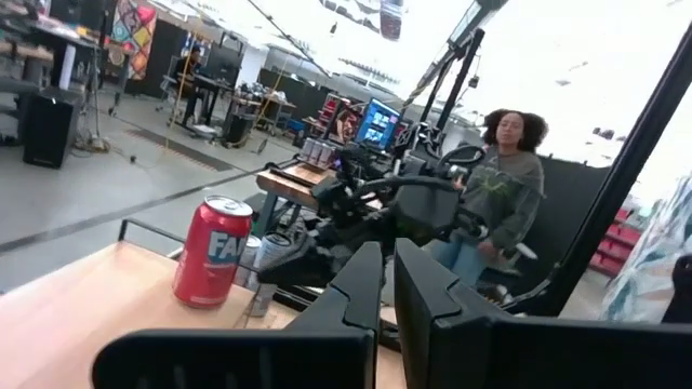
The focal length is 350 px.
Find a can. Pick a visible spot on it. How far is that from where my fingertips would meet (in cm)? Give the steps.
Where the fingertips would meet: pixel (380, 258), depth ≈ 11.0 cm
Can: pixel (212, 251), depth ≈ 38.4 cm
Forward = object depth - fingertip depth = 38.4 - 11.0 = 27.4 cm
Right of the fingertips ≈ -15.9 cm
Down from the fingertips ≈ 4.0 cm
Distance = √(forward² + right² + down²) = √(27.4² + (-15.9)² + 4.0²) = 31.9 cm
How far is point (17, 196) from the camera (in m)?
2.245
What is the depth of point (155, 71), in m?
5.134
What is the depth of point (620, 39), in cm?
339.3
